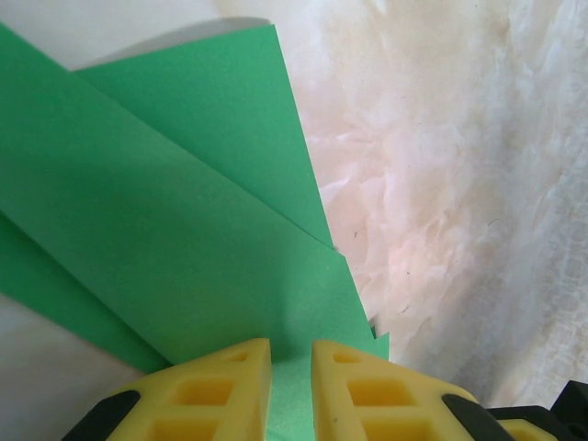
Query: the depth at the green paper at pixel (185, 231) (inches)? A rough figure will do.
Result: 3 in.
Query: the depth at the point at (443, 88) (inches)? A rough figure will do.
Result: 5 in.
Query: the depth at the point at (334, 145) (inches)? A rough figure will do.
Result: 4 in.
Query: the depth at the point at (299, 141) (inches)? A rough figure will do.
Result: 3 in.
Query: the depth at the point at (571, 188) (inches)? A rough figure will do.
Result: 10 in.
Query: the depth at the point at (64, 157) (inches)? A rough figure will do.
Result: 2 in.
